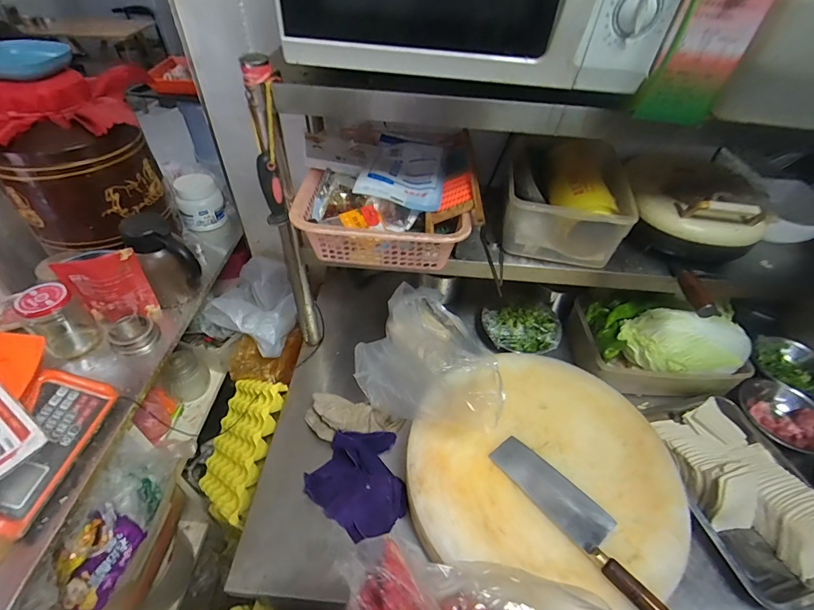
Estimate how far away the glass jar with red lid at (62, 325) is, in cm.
75.9
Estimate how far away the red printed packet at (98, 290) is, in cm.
79.3
